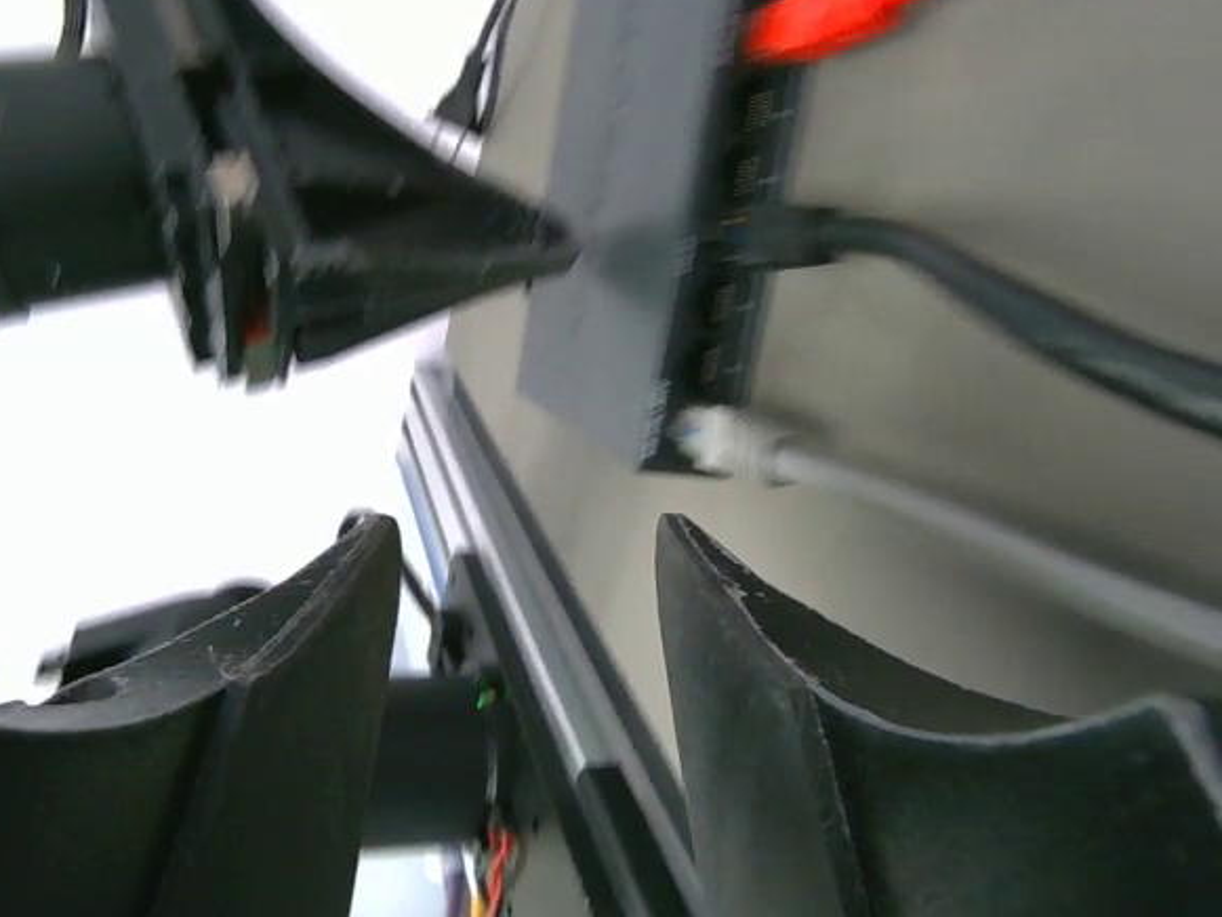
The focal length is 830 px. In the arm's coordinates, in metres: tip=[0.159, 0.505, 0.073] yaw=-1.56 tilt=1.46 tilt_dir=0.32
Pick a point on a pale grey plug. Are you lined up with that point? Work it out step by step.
Pale grey plug: pixel (728, 444)
Going straight down, the gripper lands at: (811, 555)
Error right in the image ≈ -0.003 m
Error up in the image ≈ 0.023 m
Image right, in the arm's axes = (cos(yaw), sin(yaw)) = (cos(-1.56), sin(-1.56)) = (0.011, -1.000)
Image up, in the arm's axes = (-sin(yaw), cos(yaw)) = (1.000, 0.011)
Move = error right × image right + error up × image up = -0.003 × (0.011, -1.000) + 0.023 × (1.000, 0.011) = (0.023, 0.003) m
Goal = tip + move = (0.159, 0.505) + (0.023, 0.003) = (0.182, 0.508) m
Length of the move = √(0.023² + 0.003²) = 0.023 m
Lined up (within 0.02 m)? 0.023 ≥ 0.02, so no
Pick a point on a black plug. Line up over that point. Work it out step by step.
Black plug: pixel (802, 236)
Going straight down, the gripper lands at: (811, 555)
Error right in the image ≈ 0.029 m
Error up in the image ≈ 0.056 m
Image right, in the arm's axes = (cos(yaw), sin(yaw)) = (cos(-1.56), sin(-1.56)) = (0.011, -1.000)
Image up, in the arm's axes = (-sin(yaw), cos(yaw)) = (1.000, 0.011)
Move = error right × image right + error up × image up = 0.029 × (0.011, -1.000) + 0.056 × (1.000, 0.011) = (0.056, -0.028) m
Goal = tip + move = (0.159, 0.505) + (0.056, -0.028) = (0.215, 0.477) m
Length of the move = √(0.056² + (-0.028)²) = 0.063 m
Lined up to begin with (within 0.02 m)? 0.063 ≥ 0.02, so no
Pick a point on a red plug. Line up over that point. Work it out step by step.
Red plug: pixel (833, 7)
Going straight down, the gripper lands at: (811, 555)
Error right in the image ≈ 0.048 m
Error up in the image ≈ 0.093 m
Image right, in the arm's axes = (cos(yaw), sin(yaw)) = (cos(-1.56), sin(-1.56)) = (0.011, -1.000)
Image up, in the arm's axes = (-sin(yaw), cos(yaw)) = (1.000, 0.011)
Move = error right × image right + error up × image up = 0.048 × (0.011, -1.000) + 0.093 × (1.000, 0.011) = (0.094, -0.047) m
Goal = tip + move = (0.159, 0.505) + (0.094, -0.047) = (0.253, 0.458) m
Length of the move = √(0.094² + (-0.047)²) = 0.105 m
Lined up to begin with (within 0.02 m)? 0.105 ≥ 0.02, so no
